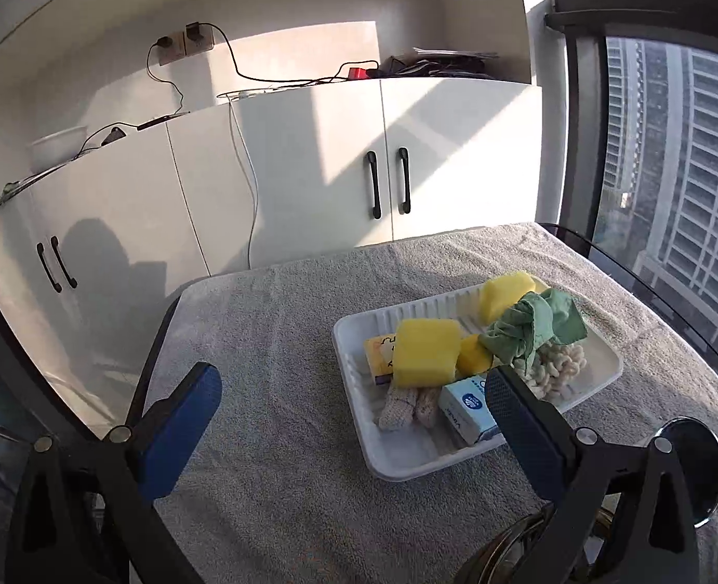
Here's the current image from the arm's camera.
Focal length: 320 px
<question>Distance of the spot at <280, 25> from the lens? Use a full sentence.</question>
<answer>The spot at <280, 25> appears at a camera distance of 65.5 centimetres.</answer>
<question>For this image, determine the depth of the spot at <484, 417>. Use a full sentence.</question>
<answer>The estimated depth of the spot at <484, 417> from the camera is 22.3 centimetres.</answer>
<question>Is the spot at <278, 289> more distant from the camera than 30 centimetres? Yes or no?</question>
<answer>yes</answer>
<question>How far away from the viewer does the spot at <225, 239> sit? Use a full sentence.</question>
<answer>The z-distance from the camera to the spot at <225, 239> is 57.0 centimetres.</answer>
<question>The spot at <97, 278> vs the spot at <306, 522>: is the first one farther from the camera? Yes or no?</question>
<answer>yes</answer>
